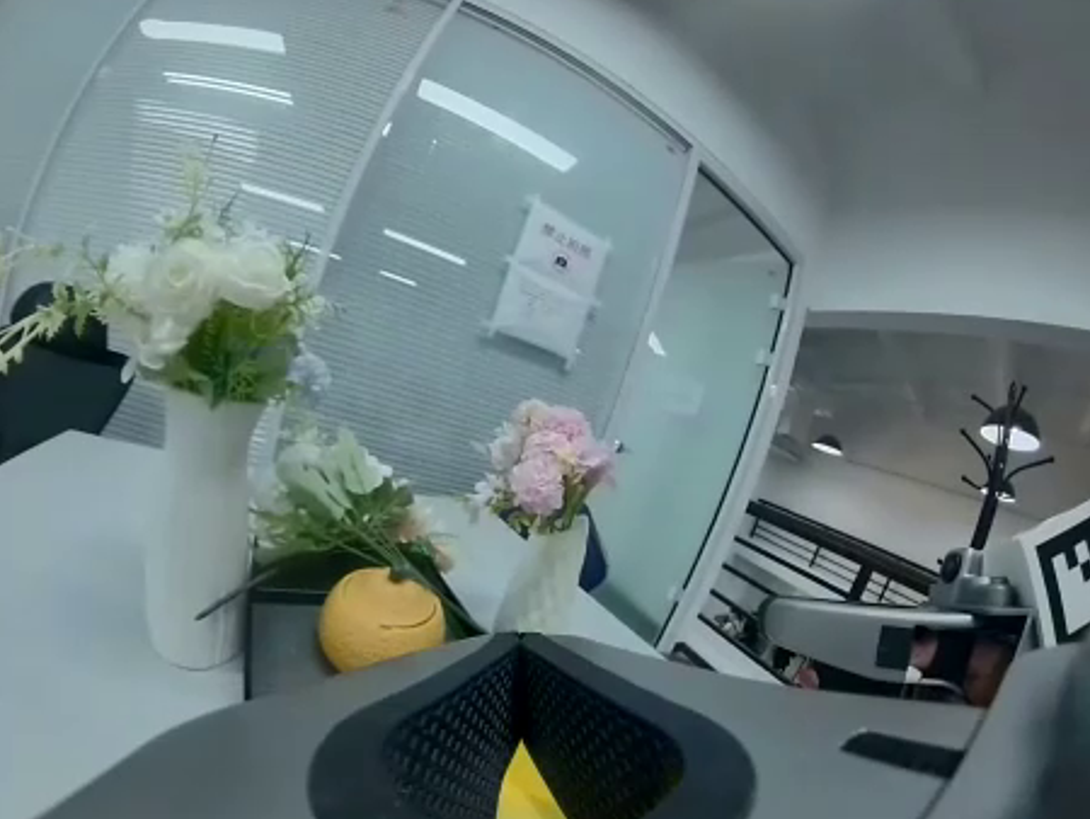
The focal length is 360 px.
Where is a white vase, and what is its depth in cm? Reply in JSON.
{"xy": [536, 604], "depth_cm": 33.5}
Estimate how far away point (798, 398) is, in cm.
364.8
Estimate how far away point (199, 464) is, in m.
0.213
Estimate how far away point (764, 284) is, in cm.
176.7
